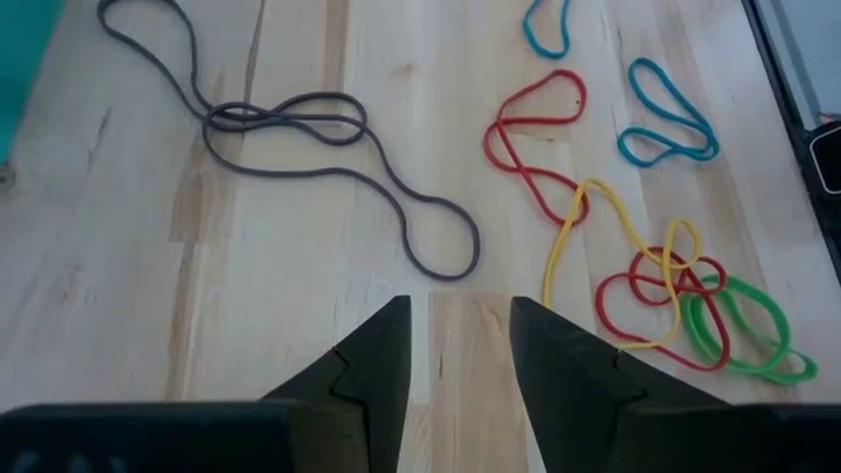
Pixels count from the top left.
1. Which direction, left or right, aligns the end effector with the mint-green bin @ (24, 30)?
left
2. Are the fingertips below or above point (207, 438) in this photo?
above
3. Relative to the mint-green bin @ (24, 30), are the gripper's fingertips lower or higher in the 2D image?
lower
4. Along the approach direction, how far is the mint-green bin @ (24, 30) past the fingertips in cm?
9.0 cm
